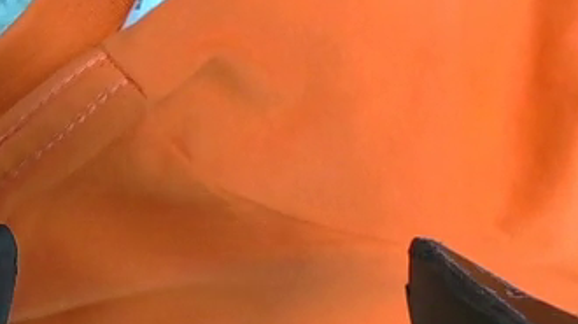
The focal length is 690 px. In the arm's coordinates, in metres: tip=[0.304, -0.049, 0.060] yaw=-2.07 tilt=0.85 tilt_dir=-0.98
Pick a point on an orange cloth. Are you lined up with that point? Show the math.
Orange cloth: pixel (486, 14)
Spot straight below the gripper: (141, 211)
Gap right in the picture ≈ 0.122 m
Gap up in the picture ≈ 0.058 m
Picture right, in the arm's axes = (cos(yaw), sin(yaw)) = (cos(-2.07), sin(-2.07)) = (-0.479, -0.878)
Picture up, in the arm's axes = (-sin(yaw), cos(yaw)) = (0.878, -0.479)
Move = gap right × picture right + gap up × picture up = 0.122 × (-0.479, -0.878) + 0.058 × (0.878, -0.479) = (-0.008, -0.135) m
Target = tip + move = (0.304, -0.049) + (-0.008, -0.135) = (0.296, -0.184) m
Length of the move = √((-0.008)² + (-0.135)²) = 0.135 m
Lined up (within 0.02 m)? 0.135 ≥ 0.02, so no
